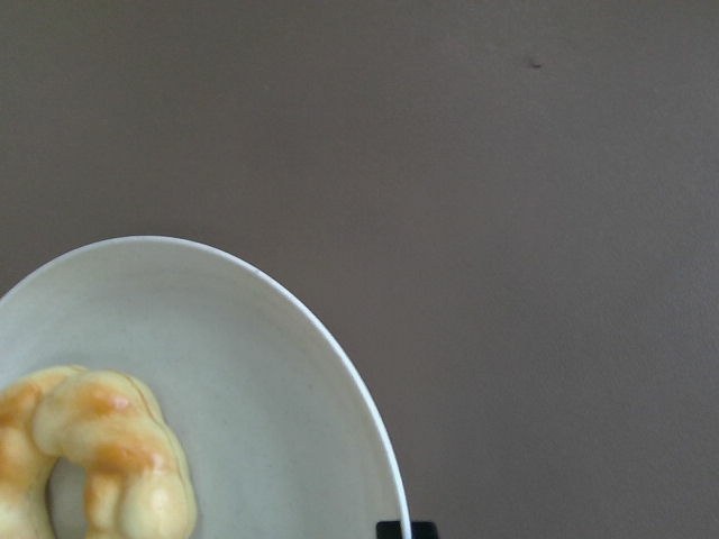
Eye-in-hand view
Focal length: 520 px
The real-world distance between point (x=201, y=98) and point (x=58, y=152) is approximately 7.0 centimeters.
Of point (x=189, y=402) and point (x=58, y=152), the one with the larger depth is point (x=58, y=152).
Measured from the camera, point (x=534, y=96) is 19.3 centimeters away.
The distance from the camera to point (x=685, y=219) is 17.7 centimeters.
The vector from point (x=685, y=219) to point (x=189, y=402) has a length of 18.6 centimeters.
